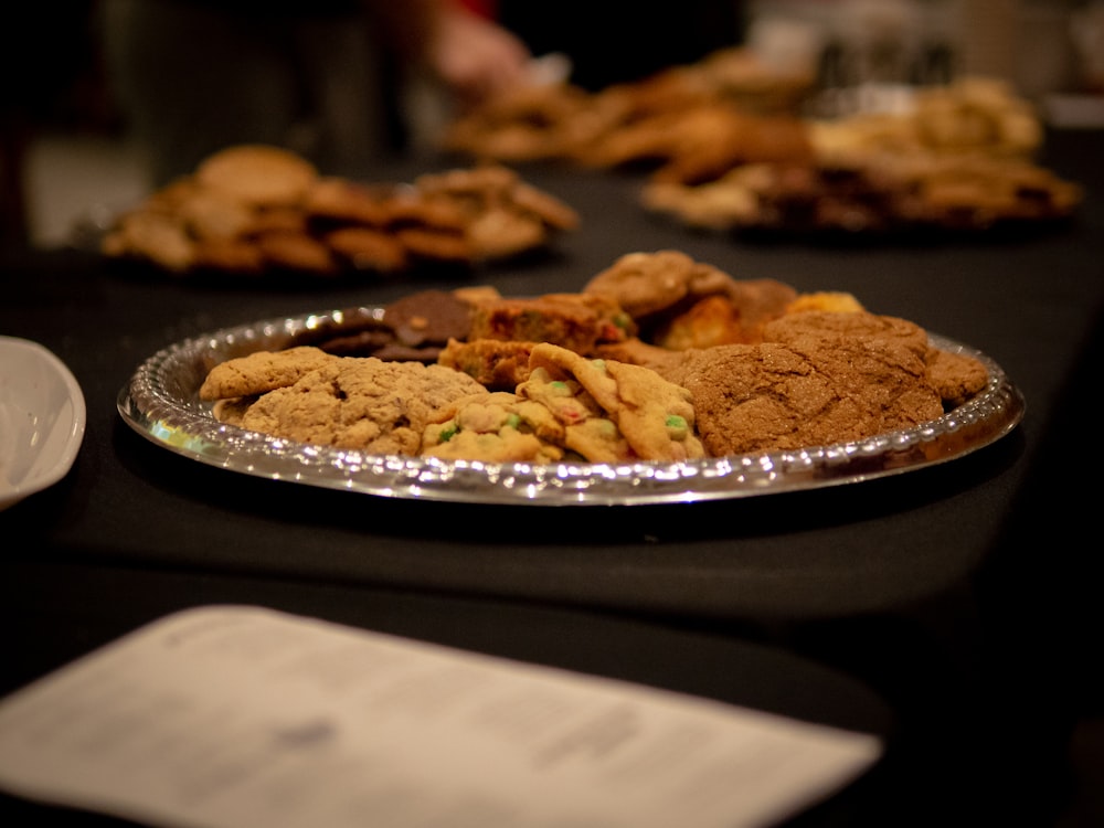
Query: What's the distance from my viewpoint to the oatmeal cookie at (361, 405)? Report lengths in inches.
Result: 25.3
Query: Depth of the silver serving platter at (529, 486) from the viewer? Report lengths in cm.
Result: 58.7
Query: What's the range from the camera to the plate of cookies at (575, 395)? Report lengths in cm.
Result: 64.7
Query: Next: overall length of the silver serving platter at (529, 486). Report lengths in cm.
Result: 30.9
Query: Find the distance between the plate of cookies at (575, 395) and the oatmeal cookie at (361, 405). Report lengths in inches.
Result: 3.1
